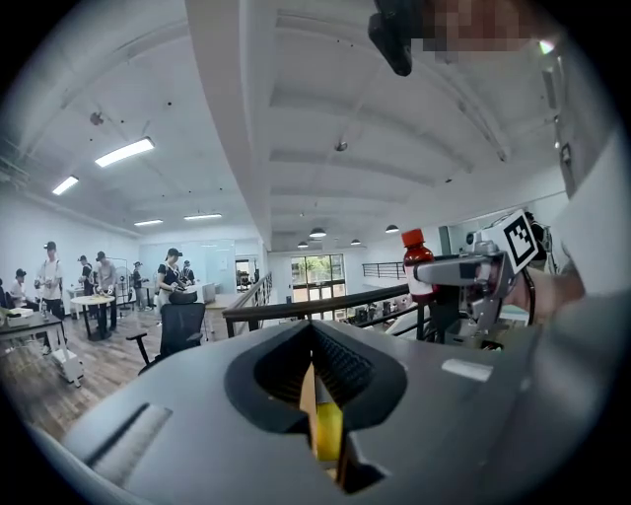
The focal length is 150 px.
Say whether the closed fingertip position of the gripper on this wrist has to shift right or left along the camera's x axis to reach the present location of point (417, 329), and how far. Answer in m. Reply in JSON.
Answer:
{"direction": "right", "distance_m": 1.019}

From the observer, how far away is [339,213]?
6.640 meters

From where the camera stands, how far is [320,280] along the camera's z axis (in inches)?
287.63

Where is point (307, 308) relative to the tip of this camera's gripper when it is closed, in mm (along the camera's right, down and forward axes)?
(-46, 321, 813)

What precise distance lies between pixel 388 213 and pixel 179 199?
9073 mm

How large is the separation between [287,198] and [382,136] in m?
3.476

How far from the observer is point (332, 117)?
2114 mm

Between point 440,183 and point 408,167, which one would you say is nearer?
point 408,167

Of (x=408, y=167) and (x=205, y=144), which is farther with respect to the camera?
(x=408, y=167)

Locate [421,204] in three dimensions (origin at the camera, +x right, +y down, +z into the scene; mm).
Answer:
(4602, -1949, 5337)

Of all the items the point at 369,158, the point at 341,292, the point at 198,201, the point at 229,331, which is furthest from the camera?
the point at 341,292

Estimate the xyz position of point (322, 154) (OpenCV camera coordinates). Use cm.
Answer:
(24.1, -234.5, 324.3)

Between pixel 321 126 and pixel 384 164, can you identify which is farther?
pixel 384 164

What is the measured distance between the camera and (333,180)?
4.401 m

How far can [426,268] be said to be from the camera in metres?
0.152

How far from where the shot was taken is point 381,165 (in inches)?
144.74

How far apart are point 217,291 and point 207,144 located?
456.8 centimetres

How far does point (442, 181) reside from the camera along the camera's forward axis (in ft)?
14.072

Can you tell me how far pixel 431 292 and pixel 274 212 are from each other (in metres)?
6.303

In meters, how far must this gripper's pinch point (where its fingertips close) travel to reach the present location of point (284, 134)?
3.436

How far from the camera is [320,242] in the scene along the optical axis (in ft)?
25.156

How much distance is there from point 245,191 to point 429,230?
686.6cm

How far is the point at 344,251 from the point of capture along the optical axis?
25.178ft

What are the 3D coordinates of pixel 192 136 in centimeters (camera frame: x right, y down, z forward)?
(-232.1, -220.4, 195.7)

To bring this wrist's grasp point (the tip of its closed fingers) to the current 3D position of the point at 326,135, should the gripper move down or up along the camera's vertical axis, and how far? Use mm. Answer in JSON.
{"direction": "up", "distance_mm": 2454}

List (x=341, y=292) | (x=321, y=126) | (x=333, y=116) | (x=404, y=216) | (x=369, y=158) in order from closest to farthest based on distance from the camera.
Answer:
(x=333, y=116) → (x=321, y=126) → (x=369, y=158) → (x=404, y=216) → (x=341, y=292)

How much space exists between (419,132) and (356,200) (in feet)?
11.075
